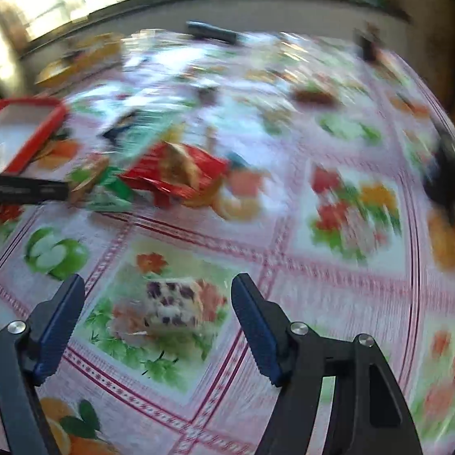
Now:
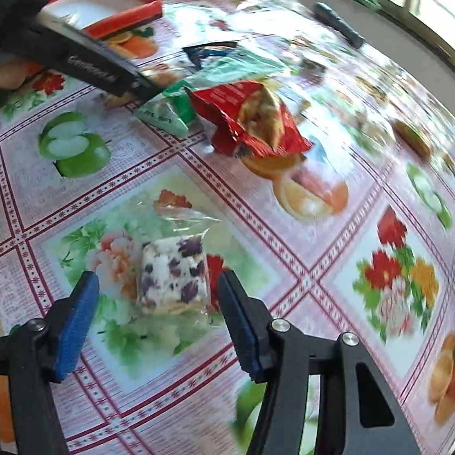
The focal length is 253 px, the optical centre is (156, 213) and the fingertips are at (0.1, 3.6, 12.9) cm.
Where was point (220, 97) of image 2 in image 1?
[141, 168]
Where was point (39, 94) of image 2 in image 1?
[6, 224]
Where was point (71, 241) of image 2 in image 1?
[91, 322]
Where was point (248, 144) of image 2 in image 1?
[176, 194]
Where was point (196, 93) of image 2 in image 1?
[122, 174]
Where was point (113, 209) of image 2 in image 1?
[109, 287]
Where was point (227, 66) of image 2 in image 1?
[138, 136]
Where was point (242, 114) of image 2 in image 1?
[164, 172]
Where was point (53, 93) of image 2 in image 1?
[17, 219]
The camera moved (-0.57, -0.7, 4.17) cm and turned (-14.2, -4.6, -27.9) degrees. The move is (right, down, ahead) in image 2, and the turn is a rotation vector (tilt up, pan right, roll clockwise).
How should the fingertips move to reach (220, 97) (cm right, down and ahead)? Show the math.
In image 1: (141, 168)
Lens distortion: too large to triangulate
Estimated depth ≈ 14.5 cm
Right of the camera ≈ 4.1 cm
Down from the camera ≈ -7.4 cm
Offset = (right, down, depth) − fingertips = (4.1, -7.4, 14.5) − (0.1, 3.6, 12.9) = (4.0, -11.0, 1.6) cm
If I closed now, would that point be between the fingertips? no
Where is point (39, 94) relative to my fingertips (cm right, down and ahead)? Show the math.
In image 1: (6, 224)
Lens distortion: too large to triangulate
Estimated depth ≈ 22.2 cm
Right of the camera ≈ -12.3 cm
Down from the camera ≈ -12.5 cm
Offset = (right, down, depth) − fingertips = (-12.3, -12.5, 22.2) − (0.1, 3.6, 12.9) = (-12.4, -16.1, 9.3) cm
If I closed now, would that point be between the fingertips? no
